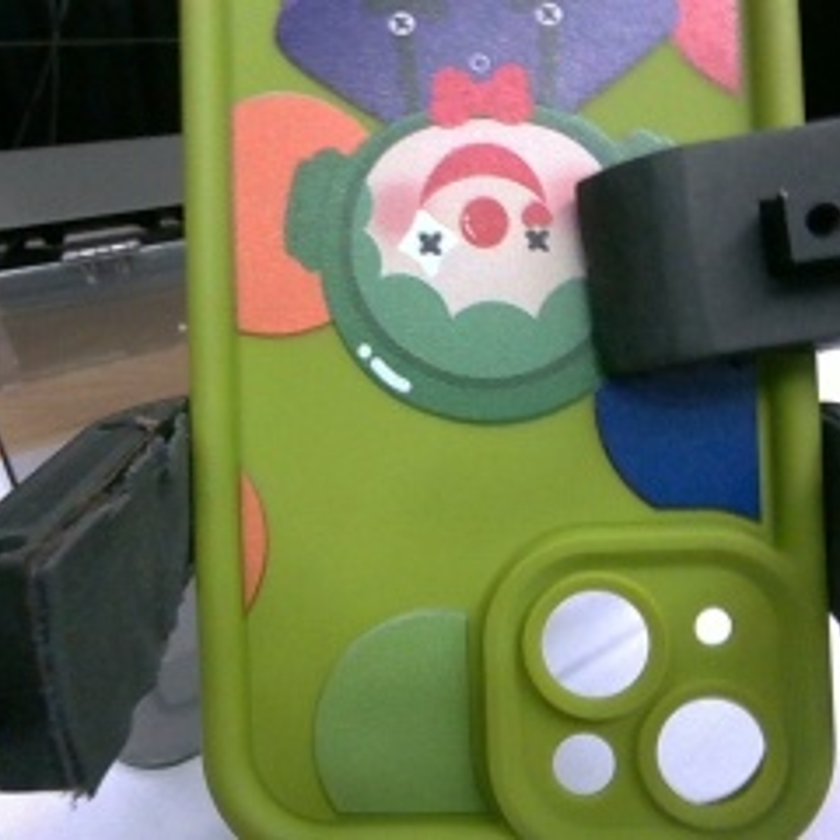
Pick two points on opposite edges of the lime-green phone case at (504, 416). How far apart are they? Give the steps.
Physical span ≈ 6.8 cm
Endpoints: (196, 426), (812, 408)
Apparent span = √((812 - 196)² + (426 - 408)²) = 616 px
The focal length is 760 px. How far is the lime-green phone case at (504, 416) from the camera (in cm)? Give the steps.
Distance = focal length · physical span / apparent span = 760 · 6.8 / 616 = 8.4 cm
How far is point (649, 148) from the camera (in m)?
0.09
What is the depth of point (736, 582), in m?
0.08
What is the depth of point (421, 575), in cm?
8.3
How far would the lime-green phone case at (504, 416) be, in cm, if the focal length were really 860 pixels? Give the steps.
Distance = focal length · physical span / apparent span = 860 · 6.8 / 616 = 9.5 cm
